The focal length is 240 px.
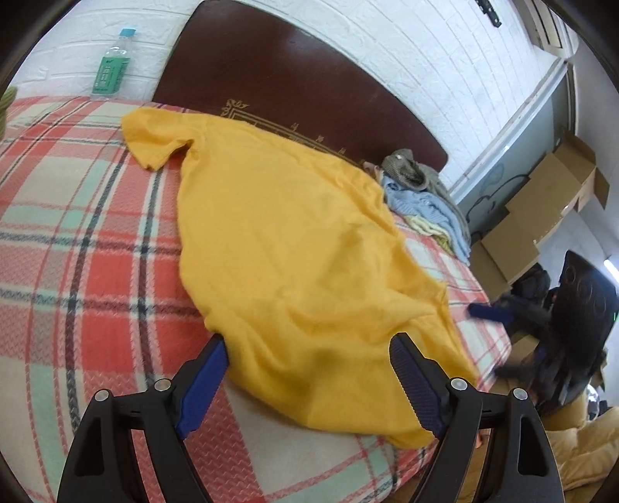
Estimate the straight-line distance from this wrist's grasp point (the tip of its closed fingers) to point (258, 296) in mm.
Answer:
54

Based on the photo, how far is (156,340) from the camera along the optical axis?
0.365ft

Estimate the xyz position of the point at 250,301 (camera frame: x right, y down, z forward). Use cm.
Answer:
(-4.0, 1.9, 15.7)

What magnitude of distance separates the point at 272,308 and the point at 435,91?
2.381 ft

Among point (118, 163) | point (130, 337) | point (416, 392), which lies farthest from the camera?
point (118, 163)

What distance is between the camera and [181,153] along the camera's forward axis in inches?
8.80

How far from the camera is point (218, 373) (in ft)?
0.31

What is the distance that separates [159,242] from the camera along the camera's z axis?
0.15 m

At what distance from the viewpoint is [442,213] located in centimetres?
59.5

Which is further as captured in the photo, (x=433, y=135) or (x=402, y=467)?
(x=433, y=135)

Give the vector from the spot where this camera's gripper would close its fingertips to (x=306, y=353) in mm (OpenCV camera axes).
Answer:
(-2, 13, 5)

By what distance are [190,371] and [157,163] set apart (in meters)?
0.21

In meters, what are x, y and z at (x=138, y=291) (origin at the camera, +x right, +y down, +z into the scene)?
(-0.107, 0.011, 0.121)

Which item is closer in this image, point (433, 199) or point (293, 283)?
point (293, 283)

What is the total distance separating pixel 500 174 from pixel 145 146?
132.7cm

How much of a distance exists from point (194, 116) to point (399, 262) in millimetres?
364

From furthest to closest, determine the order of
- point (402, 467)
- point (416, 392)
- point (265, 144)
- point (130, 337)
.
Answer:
point (265, 144) > point (402, 467) > point (130, 337) > point (416, 392)

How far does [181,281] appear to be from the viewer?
144 millimetres

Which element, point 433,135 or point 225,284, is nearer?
point 225,284

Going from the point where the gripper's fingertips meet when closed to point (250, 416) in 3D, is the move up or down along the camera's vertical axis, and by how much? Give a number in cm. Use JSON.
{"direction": "down", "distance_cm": 4.6}

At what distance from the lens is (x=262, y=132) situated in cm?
35.4

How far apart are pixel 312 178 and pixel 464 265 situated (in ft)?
2.03

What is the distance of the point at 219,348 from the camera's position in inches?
3.99

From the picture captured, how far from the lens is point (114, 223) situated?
0.441 ft

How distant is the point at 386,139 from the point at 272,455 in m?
0.68

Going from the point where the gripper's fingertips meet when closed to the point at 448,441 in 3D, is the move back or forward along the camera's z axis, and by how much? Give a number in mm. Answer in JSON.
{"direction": "back", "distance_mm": 86}

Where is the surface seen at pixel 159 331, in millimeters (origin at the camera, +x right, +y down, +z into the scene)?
(-88, 33, 116)
